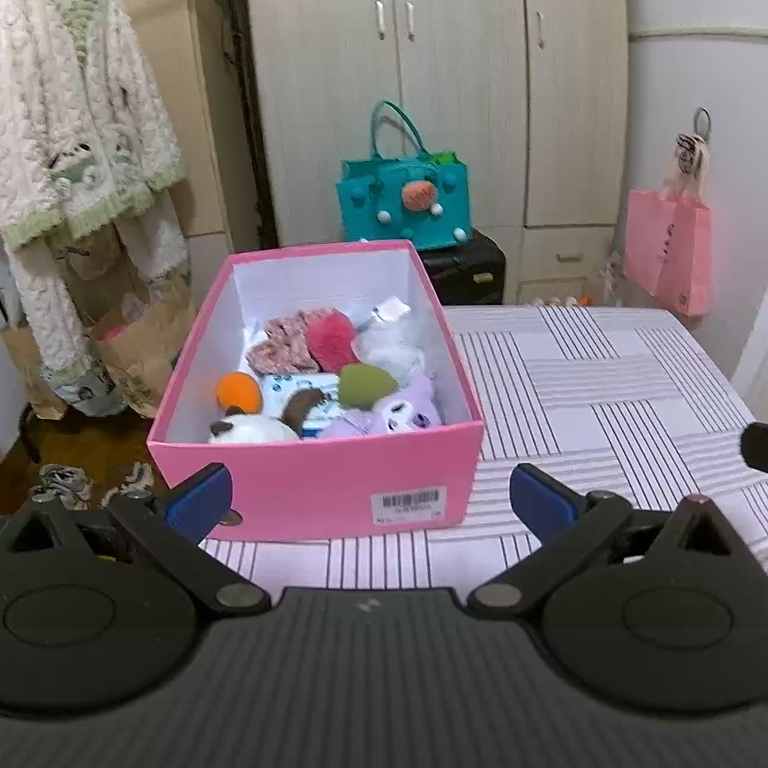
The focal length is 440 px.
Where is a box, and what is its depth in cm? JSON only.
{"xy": [315, 479], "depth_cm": 25.5}
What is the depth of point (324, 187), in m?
1.05
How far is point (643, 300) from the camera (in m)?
1.06
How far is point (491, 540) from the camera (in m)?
0.29
